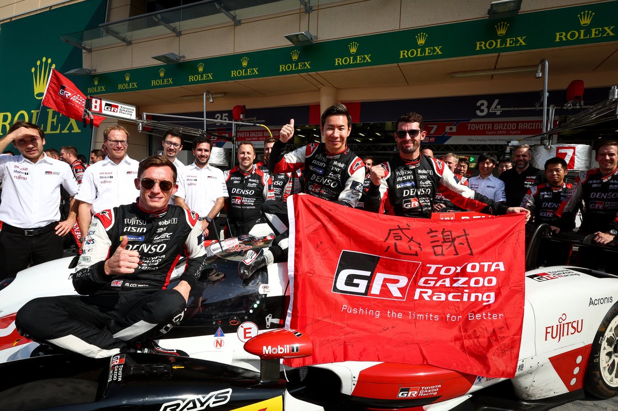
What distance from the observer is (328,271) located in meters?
2.14

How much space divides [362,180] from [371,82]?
7.34m

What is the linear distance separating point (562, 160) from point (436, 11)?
470 centimetres

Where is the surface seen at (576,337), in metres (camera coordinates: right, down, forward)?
(1.86, 0.92, 2.37)

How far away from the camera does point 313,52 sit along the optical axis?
866 centimetres

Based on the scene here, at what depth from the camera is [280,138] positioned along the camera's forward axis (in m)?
2.83

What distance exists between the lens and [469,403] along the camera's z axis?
84.9 inches

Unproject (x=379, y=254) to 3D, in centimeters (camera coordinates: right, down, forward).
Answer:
(45, 32, 219)

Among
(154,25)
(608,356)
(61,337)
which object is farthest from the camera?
(154,25)

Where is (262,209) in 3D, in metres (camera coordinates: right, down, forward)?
(-0.44, 0.04, 3.26)

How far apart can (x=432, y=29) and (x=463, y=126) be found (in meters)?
2.99

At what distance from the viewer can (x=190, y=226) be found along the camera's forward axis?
7.76ft

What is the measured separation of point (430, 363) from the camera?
2.01m

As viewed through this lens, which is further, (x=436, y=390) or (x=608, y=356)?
(x=608, y=356)

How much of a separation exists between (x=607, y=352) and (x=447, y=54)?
256 inches

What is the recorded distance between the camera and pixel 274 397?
1.56 meters

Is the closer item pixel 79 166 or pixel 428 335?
pixel 428 335

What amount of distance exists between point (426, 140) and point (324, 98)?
3.23 m

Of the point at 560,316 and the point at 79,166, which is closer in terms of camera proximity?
the point at 560,316

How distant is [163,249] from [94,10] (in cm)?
1546

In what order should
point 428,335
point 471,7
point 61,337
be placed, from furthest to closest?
point 471,7 > point 428,335 > point 61,337

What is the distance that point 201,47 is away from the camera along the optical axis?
10.3m

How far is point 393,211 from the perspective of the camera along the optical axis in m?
3.35
